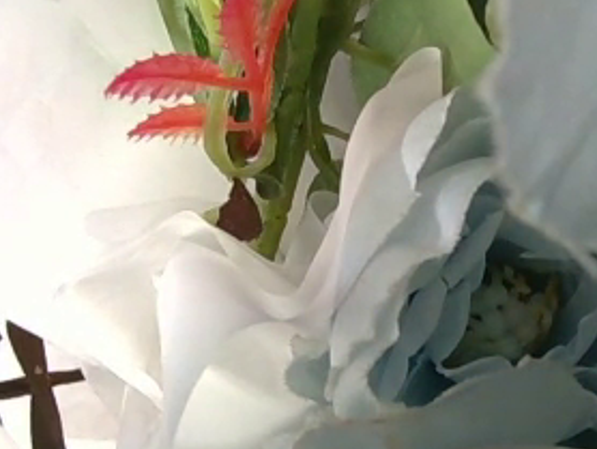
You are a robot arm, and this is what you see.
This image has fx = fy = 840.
distance from camera to the surface at (x=426, y=41): 3.8in
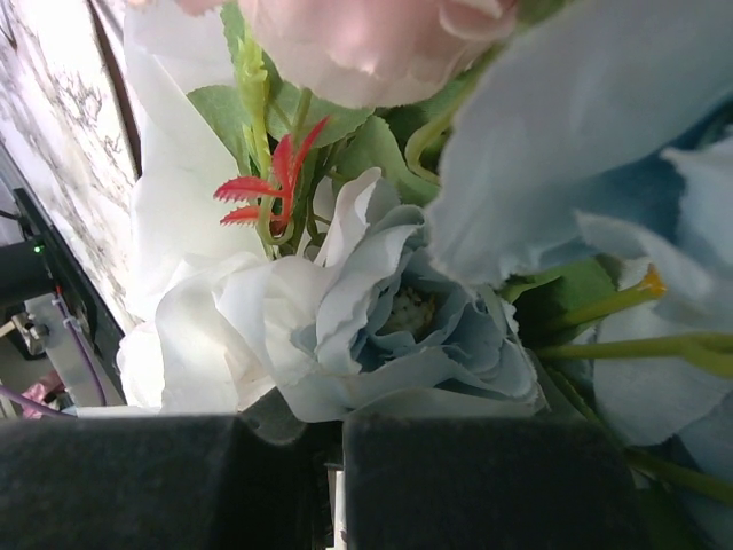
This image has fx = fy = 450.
distance from camera to the surface at (x=431, y=369): 3.2in
